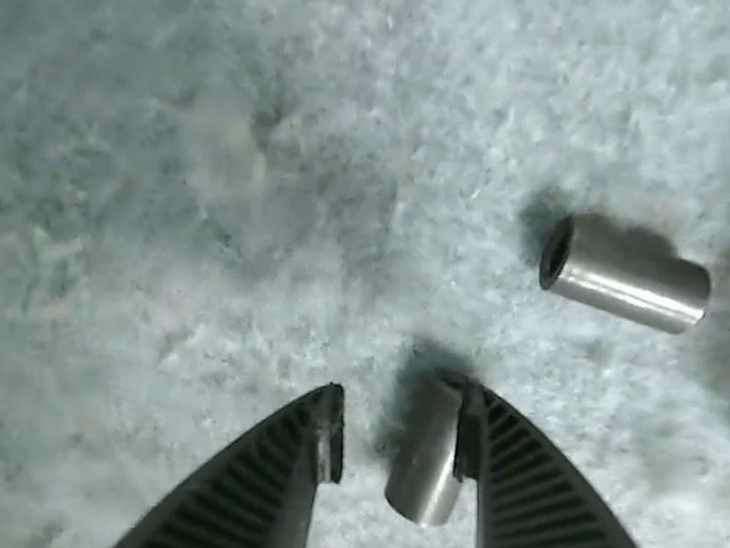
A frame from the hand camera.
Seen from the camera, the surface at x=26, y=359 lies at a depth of 15.6 centimetres.
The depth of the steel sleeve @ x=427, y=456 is 14.5 centimetres.
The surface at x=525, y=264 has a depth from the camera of 14.9 centimetres.
